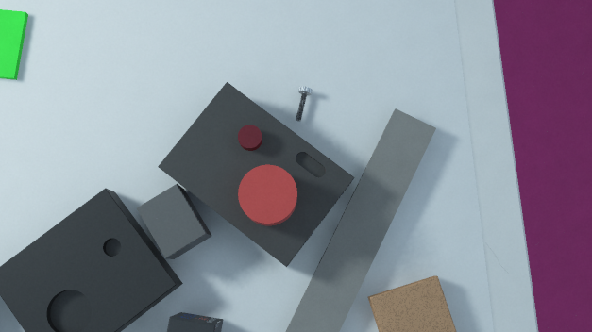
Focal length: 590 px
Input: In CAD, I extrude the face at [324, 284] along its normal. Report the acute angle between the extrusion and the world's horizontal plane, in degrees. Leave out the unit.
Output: 90
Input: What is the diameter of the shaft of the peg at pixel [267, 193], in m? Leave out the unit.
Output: 0.037
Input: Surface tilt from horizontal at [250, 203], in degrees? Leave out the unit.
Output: 0
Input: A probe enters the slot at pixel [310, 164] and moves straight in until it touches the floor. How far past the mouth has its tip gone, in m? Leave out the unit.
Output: 0.004
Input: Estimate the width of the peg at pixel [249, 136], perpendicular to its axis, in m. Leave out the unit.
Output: 0.016
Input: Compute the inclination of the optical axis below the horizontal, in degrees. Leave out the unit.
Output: 80
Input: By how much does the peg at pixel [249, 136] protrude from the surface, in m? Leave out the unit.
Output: 0.009
